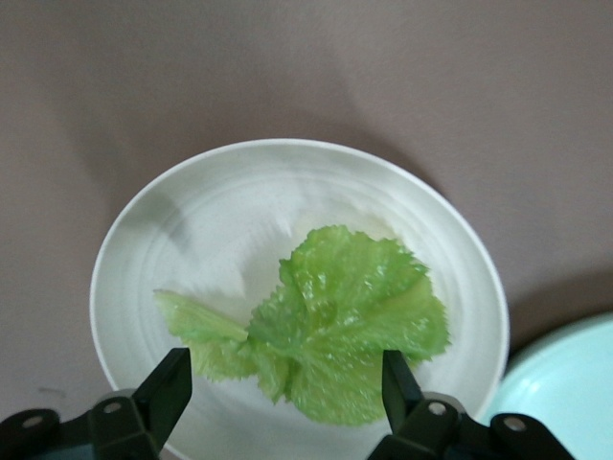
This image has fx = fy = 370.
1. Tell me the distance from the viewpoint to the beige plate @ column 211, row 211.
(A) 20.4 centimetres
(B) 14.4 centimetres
(A)
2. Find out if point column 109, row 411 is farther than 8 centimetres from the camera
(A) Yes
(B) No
(A)
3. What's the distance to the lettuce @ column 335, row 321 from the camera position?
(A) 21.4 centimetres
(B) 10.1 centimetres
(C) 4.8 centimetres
(A)
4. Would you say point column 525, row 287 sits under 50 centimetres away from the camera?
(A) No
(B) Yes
(B)
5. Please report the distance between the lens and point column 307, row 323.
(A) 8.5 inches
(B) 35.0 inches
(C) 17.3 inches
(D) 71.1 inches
(A)
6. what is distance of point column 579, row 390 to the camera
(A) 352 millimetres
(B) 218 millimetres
(B)
